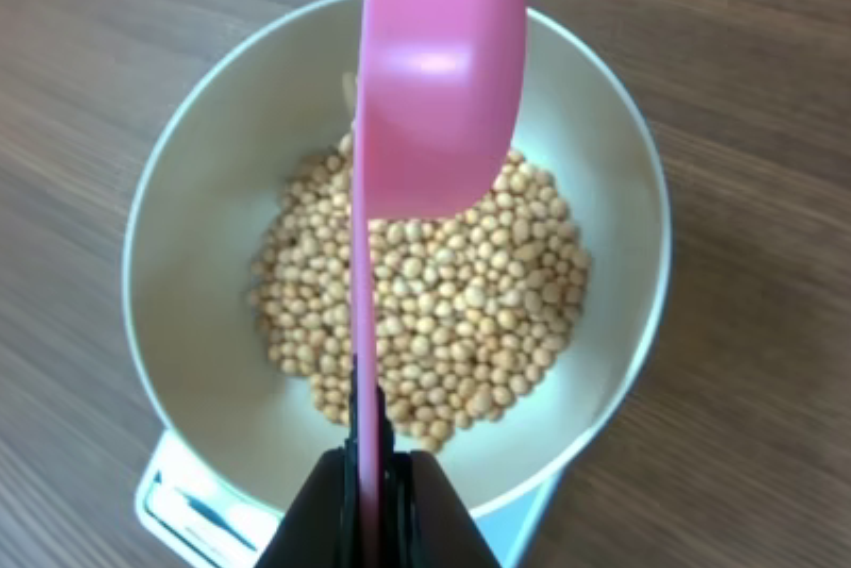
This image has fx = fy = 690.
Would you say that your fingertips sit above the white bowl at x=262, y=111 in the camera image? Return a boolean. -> False.
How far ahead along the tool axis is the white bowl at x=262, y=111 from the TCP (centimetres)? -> 17.9 centimetres.
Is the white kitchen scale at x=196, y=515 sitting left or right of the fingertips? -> Left.
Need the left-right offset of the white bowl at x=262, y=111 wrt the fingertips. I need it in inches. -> For the white bowl at x=262, y=111: 1.8 inches to the left.
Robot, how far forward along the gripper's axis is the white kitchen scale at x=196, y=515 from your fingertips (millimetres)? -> 139 millimetres or so.
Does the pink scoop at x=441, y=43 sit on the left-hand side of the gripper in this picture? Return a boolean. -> False
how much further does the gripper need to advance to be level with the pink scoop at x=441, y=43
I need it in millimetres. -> Something like 47 millimetres.
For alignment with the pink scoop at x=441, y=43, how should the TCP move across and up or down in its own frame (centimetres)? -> In gripper coordinates, pointing the fingers straight at the pink scoop at x=441, y=43 calls for a shift of 1.0 centimetres to the right and 5.2 centimetres up.
